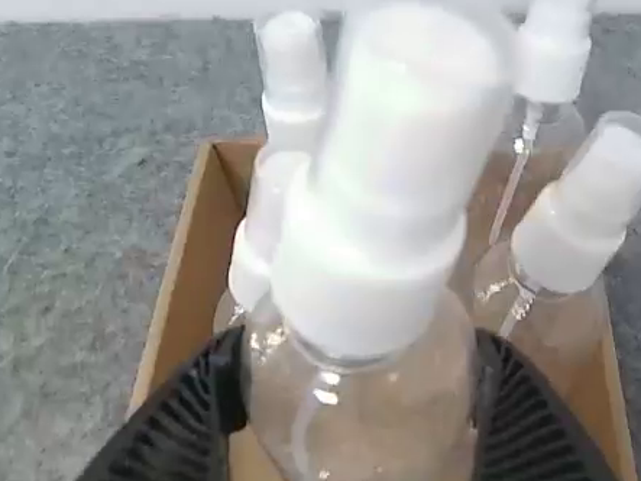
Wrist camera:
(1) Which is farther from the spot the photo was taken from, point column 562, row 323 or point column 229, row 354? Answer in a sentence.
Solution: Point column 562, row 323 lies farther out.
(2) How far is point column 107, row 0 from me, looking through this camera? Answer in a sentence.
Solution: Its depth is about 383 millimeters.
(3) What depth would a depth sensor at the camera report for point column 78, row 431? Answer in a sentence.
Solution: It's 258 millimeters away.
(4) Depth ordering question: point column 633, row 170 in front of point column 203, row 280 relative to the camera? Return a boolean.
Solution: True
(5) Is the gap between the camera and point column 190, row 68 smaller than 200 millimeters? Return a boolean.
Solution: False
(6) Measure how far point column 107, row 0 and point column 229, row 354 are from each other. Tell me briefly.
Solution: ~326 millimeters
